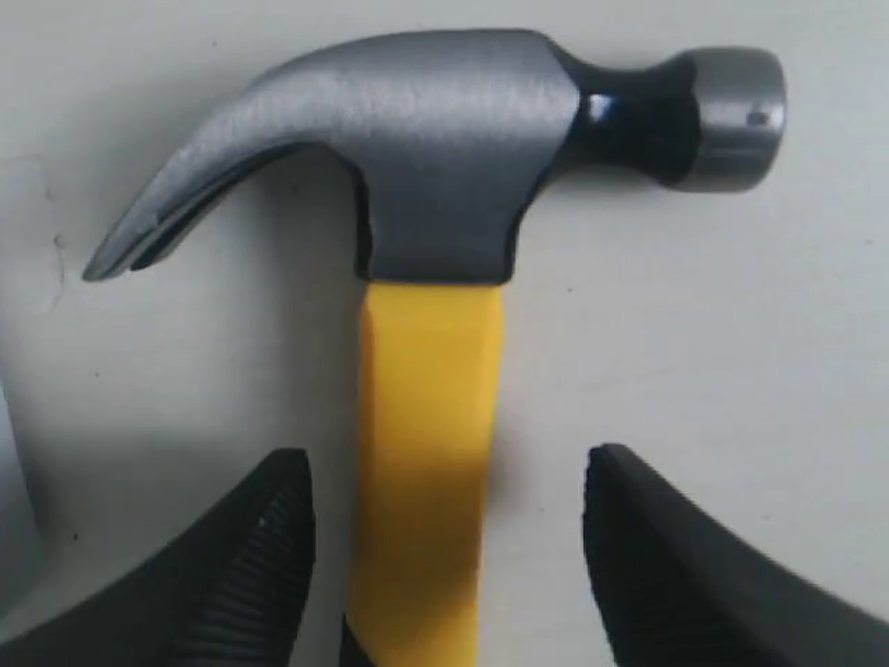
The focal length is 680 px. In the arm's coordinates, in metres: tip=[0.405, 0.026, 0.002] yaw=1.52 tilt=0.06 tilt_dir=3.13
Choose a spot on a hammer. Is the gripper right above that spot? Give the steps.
Hammer: pixel (452, 125)
Where the gripper would land: (451, 499)
Error right in the image ≈ -0.001 m
Error up in the image ≈ 0.063 m
Image right, in the arm's axes = (cos(yaw), sin(yaw)) = (cos(1.52), sin(1.52)) = (0.051, 0.999)
Image up, in the arm's axes = (-sin(yaw), cos(yaw)) = (-0.999, 0.051)
Move = error right × image right + error up × image up = -0.001 × (0.051, 0.999) + 0.063 × (-0.999, 0.051) = (-0.063, 0.002) m
Goal = tip + move = (0.405, 0.026) + (-0.063, 0.002) = (0.342, 0.028) m
Length of the move = √((-0.063)² + 0.002²) = 0.063 m
Lined up (within 0.02 m)? 0.063 ≥ 0.02, so no
